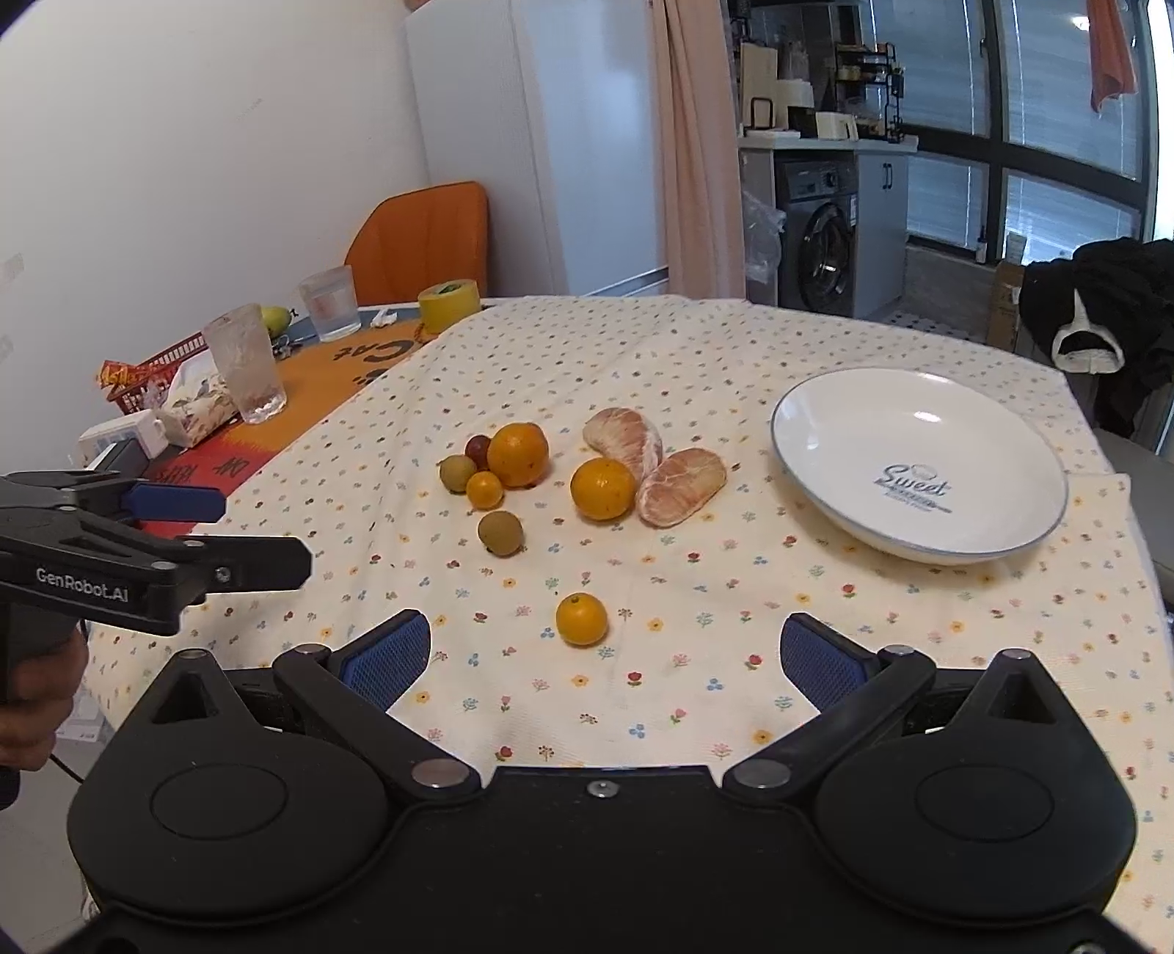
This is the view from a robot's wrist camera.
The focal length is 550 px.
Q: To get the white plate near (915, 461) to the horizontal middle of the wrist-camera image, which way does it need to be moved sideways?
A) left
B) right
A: A
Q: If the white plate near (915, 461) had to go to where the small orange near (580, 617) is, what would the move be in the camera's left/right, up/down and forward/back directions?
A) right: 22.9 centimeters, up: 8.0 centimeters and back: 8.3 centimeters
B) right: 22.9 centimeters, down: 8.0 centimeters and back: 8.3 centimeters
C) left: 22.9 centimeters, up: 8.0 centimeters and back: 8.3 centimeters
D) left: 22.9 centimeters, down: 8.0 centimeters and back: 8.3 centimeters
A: D
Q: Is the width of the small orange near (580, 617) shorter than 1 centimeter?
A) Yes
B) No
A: B
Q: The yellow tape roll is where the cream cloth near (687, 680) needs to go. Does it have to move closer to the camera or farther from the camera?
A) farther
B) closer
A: A
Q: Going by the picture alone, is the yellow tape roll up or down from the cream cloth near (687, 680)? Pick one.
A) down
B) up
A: B
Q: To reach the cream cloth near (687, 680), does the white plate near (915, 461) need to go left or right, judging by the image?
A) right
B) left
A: B
